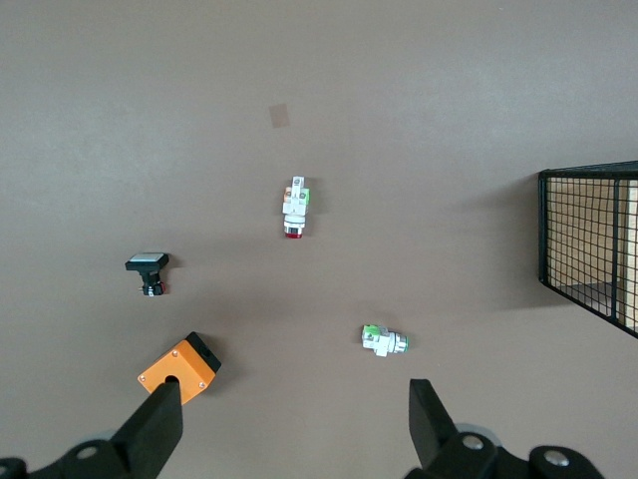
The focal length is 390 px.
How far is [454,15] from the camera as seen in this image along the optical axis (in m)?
0.488

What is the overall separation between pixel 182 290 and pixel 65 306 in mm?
196

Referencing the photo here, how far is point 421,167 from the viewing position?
0.527 meters

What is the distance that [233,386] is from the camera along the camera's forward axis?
61.1cm

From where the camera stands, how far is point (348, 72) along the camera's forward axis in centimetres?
50.9

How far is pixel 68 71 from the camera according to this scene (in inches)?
20.97

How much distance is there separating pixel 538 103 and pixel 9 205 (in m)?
0.768

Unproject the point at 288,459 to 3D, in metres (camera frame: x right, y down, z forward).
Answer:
(-0.055, 0.355, 0.631)

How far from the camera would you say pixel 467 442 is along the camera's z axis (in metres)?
0.105

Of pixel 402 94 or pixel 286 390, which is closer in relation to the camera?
pixel 402 94

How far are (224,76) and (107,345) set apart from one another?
452 mm

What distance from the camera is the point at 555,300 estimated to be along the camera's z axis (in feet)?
1.806

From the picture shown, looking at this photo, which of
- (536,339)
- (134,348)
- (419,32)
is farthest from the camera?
(134,348)

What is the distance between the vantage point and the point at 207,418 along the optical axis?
0.626 metres

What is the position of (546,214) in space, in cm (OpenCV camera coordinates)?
(30.4, -4.0, 51.9)

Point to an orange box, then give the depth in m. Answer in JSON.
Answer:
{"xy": [178, 367], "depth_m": 0.532}

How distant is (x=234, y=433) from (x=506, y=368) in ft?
1.446

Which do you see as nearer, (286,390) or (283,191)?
(283,191)
